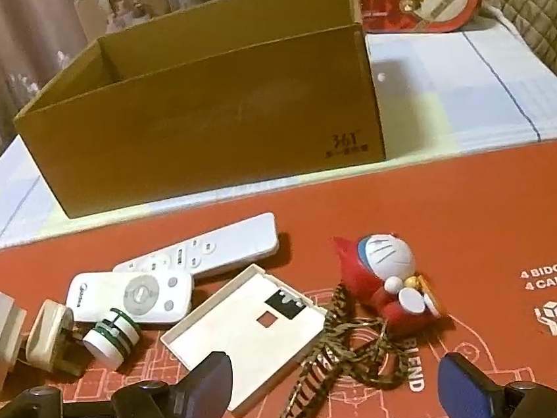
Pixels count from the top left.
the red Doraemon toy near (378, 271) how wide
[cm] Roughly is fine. That'd be about 4cm.
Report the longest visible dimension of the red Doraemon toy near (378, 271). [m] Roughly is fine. Looks like 0.06m.
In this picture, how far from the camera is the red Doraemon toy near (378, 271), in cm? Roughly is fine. Its depth is about 28cm.
